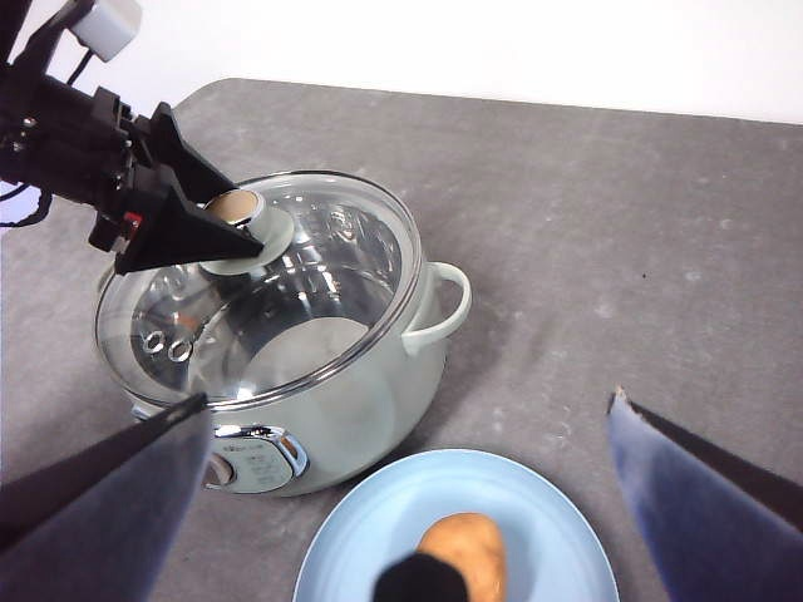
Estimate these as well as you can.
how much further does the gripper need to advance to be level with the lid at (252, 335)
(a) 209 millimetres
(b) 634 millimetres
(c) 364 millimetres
(c) 364 millimetres
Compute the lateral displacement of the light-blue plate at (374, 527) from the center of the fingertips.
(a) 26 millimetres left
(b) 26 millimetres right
(a) 26 millimetres left
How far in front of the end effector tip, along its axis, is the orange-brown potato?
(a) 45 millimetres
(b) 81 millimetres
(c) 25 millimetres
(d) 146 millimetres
(d) 146 millimetres
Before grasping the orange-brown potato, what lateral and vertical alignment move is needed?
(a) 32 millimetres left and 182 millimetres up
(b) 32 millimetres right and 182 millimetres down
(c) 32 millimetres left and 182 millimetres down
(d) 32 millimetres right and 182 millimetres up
(b) 32 millimetres right and 182 millimetres down
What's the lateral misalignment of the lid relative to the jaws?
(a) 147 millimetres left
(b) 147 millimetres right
(a) 147 millimetres left
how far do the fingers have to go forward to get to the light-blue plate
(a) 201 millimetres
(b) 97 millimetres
(a) 201 millimetres
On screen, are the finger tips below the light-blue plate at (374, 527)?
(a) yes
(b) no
(b) no
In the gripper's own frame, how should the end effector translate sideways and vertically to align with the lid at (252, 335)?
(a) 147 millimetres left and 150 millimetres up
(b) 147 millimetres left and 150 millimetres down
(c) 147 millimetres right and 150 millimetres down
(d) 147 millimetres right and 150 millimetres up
(b) 147 millimetres left and 150 millimetres down
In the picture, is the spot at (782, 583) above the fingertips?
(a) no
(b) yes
(a) no
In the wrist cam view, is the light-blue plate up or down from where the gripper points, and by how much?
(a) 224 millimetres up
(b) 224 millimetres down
(b) 224 millimetres down
